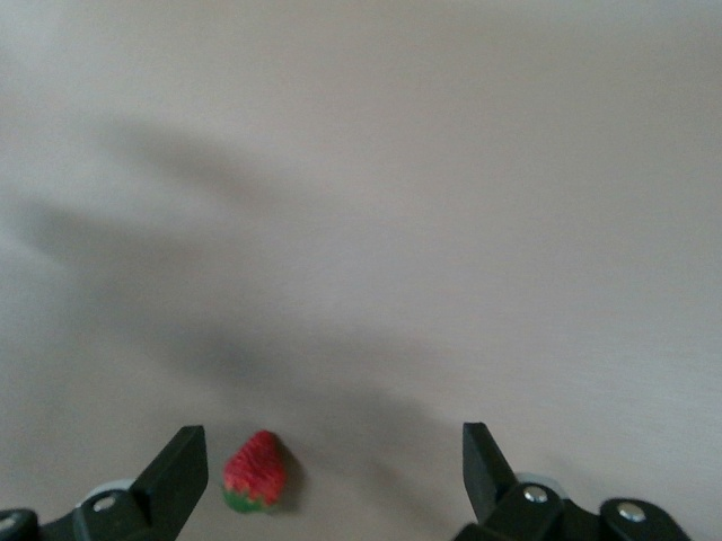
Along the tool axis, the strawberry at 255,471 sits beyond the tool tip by 5.3 centimetres.
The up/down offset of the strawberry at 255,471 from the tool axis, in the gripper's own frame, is 4.9 centimetres down.
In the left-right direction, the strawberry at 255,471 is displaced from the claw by 4.4 centimetres left.
